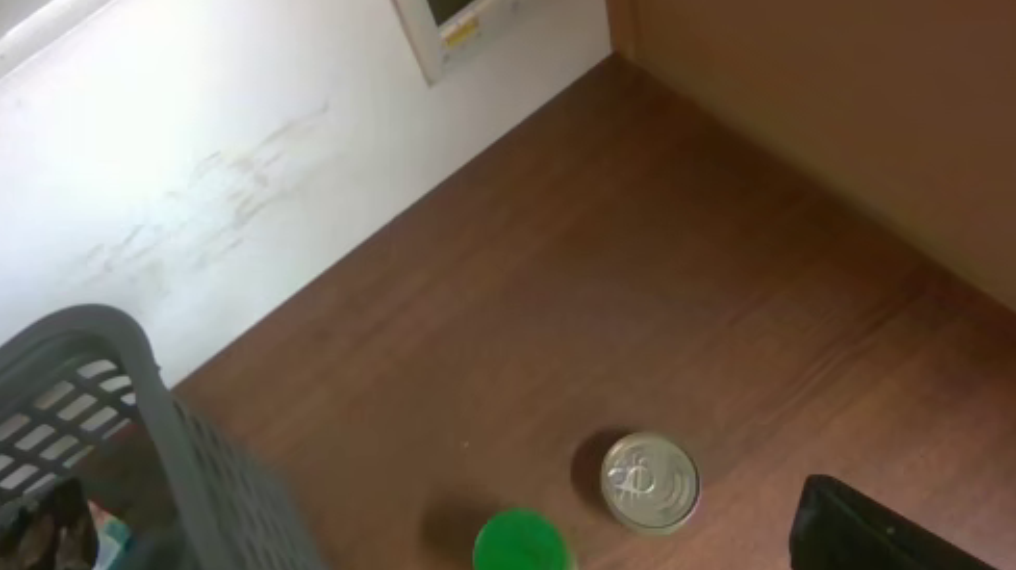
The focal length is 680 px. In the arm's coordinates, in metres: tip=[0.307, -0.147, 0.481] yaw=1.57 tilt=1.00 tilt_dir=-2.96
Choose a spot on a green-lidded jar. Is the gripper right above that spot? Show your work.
Green-lidded jar: at (525, 566)
Where the gripper would land: below the image
Gap right in the image ≈ -0.058 m
Gap up in the image ≈ 0.045 m
Image right, in the arm's axes = (cos(yaw), sin(yaw)) = (cos(1.57), sin(1.57)) = (0.001, 1.000)
Image up, in the arm's axes = (-sin(yaw), cos(yaw)) = (-1.000, 0.001)
Move = gap right × image right + gap up × image up = -0.058 × (0.001, 1.000) + 0.045 × (-1.000, 0.001) = (-0.045, -0.058) m
Goal = tip + move = (0.307, -0.147) + (-0.045, -0.058) = (0.262, -0.205) m
Length of the move = √((-0.045)² + (-0.058)²) = 0.073 m
Lined up (within 0.02 m)? 0.073 ≥ 0.02, so no
